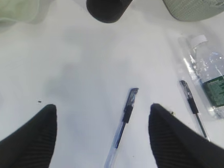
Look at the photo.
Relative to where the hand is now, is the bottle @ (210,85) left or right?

right

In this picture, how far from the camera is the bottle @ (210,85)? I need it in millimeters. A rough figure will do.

385

